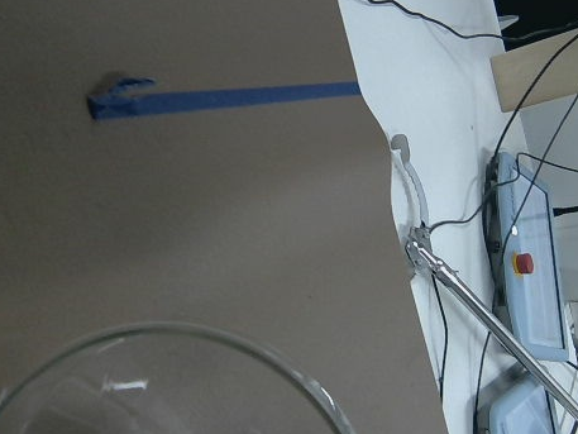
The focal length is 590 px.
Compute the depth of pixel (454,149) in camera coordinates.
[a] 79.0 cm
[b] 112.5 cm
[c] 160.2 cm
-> a
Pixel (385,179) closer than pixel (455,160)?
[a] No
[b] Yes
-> b
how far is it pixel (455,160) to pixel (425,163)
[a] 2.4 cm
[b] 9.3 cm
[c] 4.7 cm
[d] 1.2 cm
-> b
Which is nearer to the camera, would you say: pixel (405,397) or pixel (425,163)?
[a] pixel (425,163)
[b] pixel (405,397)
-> b
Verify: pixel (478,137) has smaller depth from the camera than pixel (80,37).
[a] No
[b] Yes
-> a
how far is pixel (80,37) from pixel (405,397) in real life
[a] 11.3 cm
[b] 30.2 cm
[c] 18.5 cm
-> b
